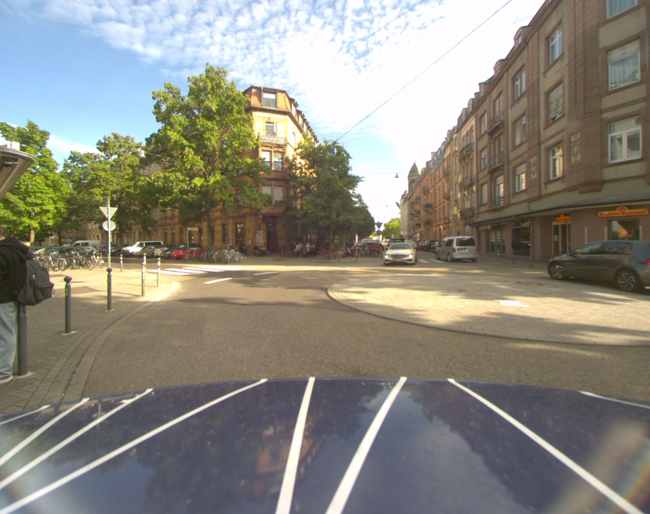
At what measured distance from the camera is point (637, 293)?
7.49 m

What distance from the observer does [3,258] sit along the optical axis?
276 cm

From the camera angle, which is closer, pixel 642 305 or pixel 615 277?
pixel 642 305

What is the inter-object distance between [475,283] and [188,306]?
30.4 feet

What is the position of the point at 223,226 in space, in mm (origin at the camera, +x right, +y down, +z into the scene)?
(-12228, -3683, 31700)

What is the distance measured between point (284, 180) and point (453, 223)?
25.4m

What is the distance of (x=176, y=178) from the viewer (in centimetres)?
1975

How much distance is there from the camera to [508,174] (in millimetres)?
22510

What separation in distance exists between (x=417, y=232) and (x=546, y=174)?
187ft

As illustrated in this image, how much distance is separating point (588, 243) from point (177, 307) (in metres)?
18.8

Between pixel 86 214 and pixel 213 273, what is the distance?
32.8m

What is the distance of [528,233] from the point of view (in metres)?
20.6

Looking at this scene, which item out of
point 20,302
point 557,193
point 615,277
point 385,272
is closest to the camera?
point 20,302

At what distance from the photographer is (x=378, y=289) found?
8.72 meters

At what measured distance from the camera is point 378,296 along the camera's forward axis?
7603mm

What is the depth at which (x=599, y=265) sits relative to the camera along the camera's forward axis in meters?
8.57

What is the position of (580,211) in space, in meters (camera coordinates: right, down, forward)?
(13.24, -2.39, 14.65)

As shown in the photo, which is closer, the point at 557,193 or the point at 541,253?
the point at 557,193

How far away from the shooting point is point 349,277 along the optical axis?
1237 cm

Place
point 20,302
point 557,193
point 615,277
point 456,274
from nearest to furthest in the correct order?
point 20,302 → point 615,277 → point 456,274 → point 557,193

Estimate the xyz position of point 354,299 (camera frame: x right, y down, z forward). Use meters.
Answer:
(0.77, 1.12, 7.38)

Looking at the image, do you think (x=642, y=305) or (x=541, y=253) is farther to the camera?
(x=541, y=253)

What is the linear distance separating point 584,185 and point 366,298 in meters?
14.8
